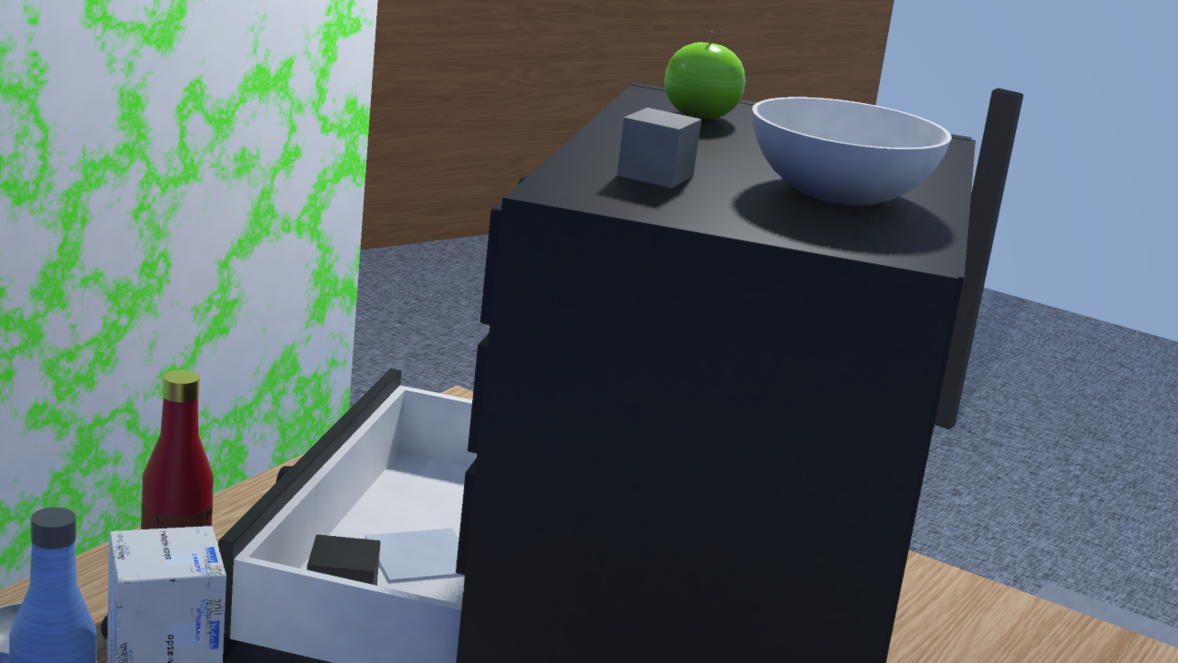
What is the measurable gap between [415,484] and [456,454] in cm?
6.4

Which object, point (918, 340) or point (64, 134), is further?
point (64, 134)

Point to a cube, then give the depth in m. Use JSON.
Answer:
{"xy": [658, 147], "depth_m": 1.168}

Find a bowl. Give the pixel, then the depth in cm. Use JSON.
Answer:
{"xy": [846, 162], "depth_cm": 113.6}

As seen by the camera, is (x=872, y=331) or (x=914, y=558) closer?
(x=872, y=331)

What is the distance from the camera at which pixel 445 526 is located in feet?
4.891

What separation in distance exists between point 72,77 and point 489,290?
70.4cm

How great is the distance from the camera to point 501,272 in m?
1.119

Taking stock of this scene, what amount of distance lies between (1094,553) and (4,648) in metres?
2.974

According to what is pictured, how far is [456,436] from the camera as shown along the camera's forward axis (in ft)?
5.254

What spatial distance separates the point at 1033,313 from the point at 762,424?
4.581 metres

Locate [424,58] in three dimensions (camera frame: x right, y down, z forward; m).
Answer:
(-0.506, -0.841, 5.219)

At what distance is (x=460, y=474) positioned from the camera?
5.219 feet

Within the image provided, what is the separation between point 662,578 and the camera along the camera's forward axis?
1.164 m

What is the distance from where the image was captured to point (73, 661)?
1.194 m

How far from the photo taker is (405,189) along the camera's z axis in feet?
17.533

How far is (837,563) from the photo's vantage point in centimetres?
113.0

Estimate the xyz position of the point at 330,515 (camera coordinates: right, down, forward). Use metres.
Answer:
(-0.220, 0.157, 1.447)

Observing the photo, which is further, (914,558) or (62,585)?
(914,558)
